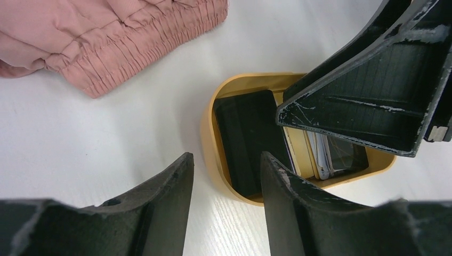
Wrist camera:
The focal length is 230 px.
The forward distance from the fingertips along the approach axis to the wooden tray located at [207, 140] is 0.9 inches.
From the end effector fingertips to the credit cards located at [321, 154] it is 4.3 inches.
